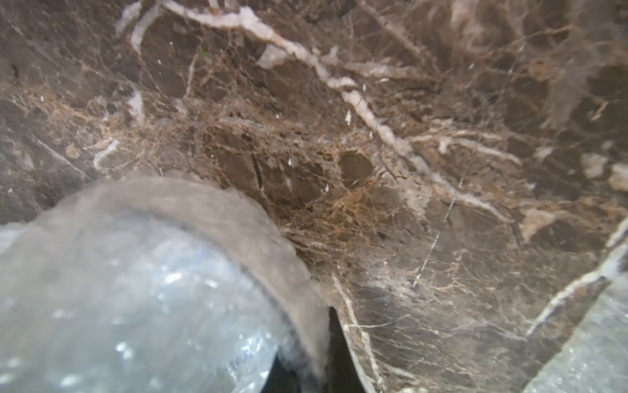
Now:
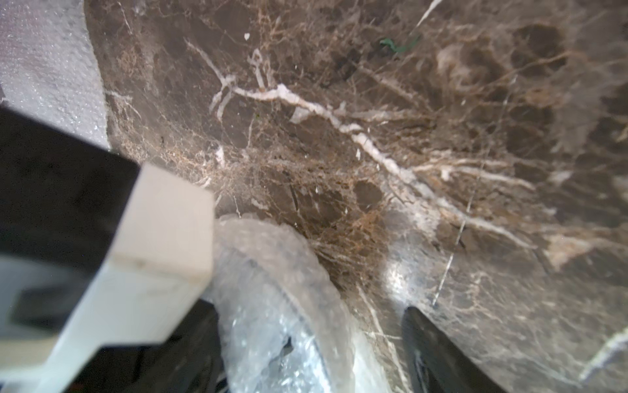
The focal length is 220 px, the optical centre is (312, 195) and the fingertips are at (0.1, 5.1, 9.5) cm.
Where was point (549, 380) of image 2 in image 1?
[504, 340]
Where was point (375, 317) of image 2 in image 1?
[351, 307]
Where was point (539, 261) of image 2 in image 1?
[514, 234]
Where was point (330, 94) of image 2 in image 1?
[318, 32]
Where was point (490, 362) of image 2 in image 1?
[459, 334]
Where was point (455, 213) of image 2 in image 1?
[447, 189]
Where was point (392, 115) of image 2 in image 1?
[394, 71]
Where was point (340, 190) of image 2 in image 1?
[322, 162]
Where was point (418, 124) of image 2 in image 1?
[422, 87]
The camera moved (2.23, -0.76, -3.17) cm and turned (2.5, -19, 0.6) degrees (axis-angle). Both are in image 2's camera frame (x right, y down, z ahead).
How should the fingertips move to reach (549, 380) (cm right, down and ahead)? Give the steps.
In image 1: (504, 340)
Lens distortion: small
With the camera's turn undone = (504, 340) rotated by (-2.5, 19, -0.6) degrees = (714, 433)
Parallax in x = 714 - 549 = 165 px
Pixels from centre = 714 - 312 = 402 px
Depth = (focal length * move right - pixels from centre * move ahead) / parallax = (220 * 2.23 - 402 * (-3.17)) / 165 = (490.6 - (-1274.34)) / 165 = 1764.94 / 165 = 10.7 cm
Right of the camera ~ 11.5 cm
Down from the camera ~ 8.4 cm
Offset = (right, down, depth) - fingertips = (11.5, 8.4, 10.7) - (0.1, 5.1, 9.5) = (11.4, 3.3, 1.2) cm
Between the fingers? no
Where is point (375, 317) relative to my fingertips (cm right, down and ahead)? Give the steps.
In image 1: (351, 307)
Lens distortion: small
With the camera's turn undone = (351, 307) rotated by (-2.5, 19, -0.6) degrees = (438, 334)
Parallax in x = 438 - 375 = 63 px
Pixels from centre = 438 - 312 = 126 px
Depth = (focal length * move right - pixels from centre * move ahead) / parallax = (220 * 2.23 - 126 * (-3.17)) / 63 = (490.6 - (-399.42)) / 63 = 890.02 / 63 = 14.1 cm
Right of the camera ~ 4.0 cm
Down from the camera ~ 7.3 cm
Offset = (right, down, depth) - fingertips = (4.0, 7.3, 14.1) - (0.1, 5.1, 9.5) = (3.9, 2.2, 4.6) cm
Between the fingers? no
